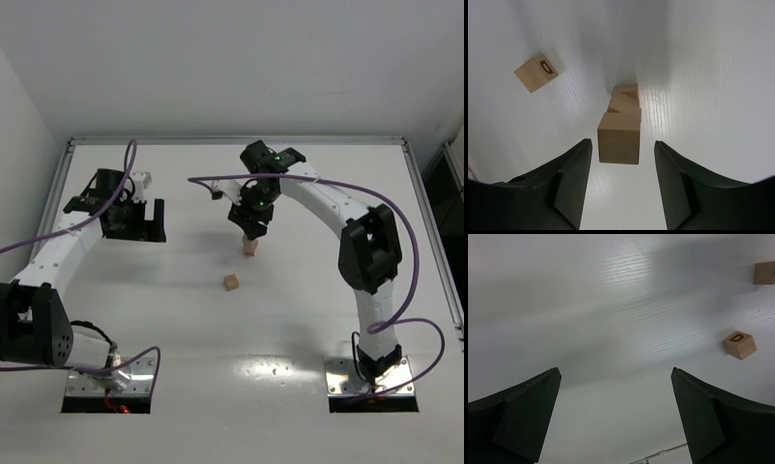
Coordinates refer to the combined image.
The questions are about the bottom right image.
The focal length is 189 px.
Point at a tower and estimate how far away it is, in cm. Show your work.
Pixel: (764, 273)
Edges: (764, 262), (764, 284)
Apparent size = 284 - 262 = 22 px
Real size ≈ 3.0 cm
Distance from the camera = focal length × real size / apparent size = 189 × 3.0 / 22 = 25.8 cm
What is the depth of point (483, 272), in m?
0.21
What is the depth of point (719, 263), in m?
0.26
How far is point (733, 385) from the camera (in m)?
0.34
